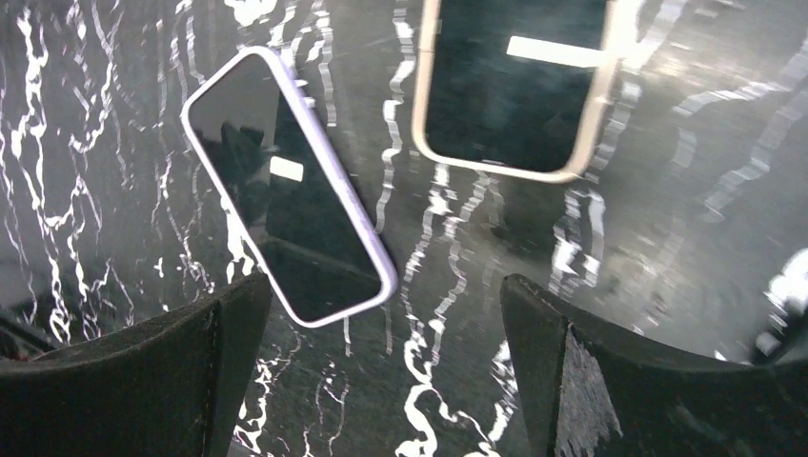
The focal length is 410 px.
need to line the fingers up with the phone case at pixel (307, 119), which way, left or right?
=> Left.
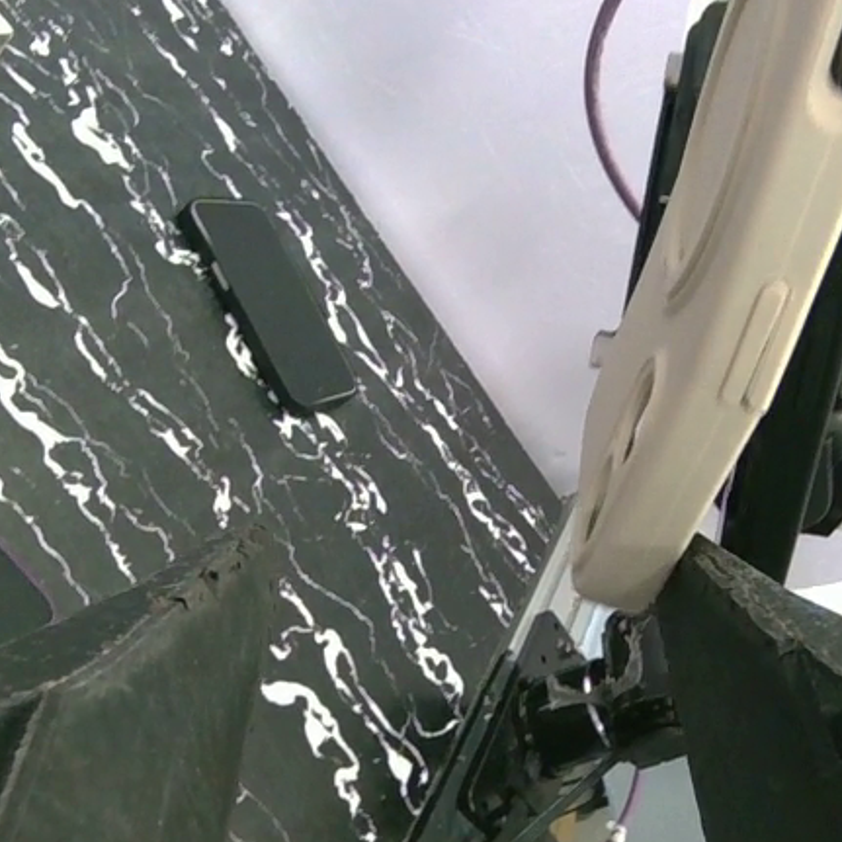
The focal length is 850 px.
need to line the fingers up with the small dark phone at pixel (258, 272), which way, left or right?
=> Left.
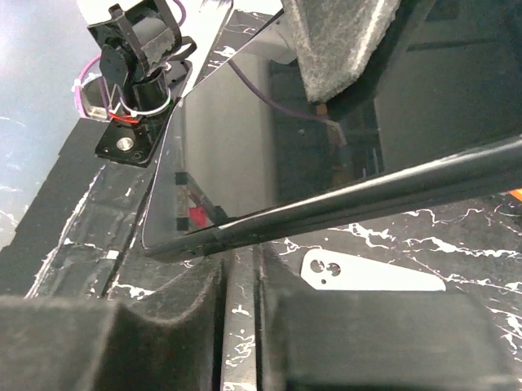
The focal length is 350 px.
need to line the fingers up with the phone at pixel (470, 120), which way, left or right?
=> Right.
